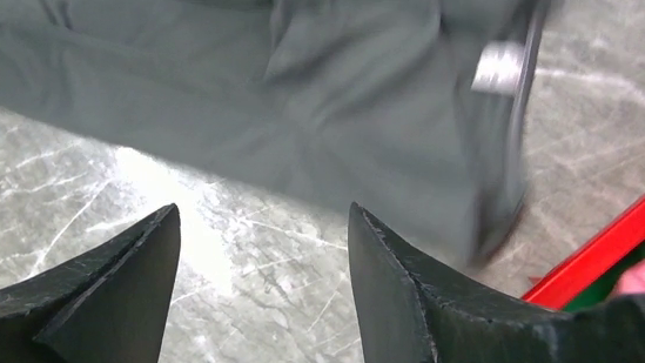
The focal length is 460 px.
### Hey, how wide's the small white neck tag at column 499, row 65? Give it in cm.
3.0 centimetres

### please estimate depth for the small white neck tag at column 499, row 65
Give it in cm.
34.0 centimetres

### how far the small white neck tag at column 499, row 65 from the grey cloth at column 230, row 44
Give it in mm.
212 millimetres

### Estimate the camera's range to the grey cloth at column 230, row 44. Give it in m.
0.390 metres

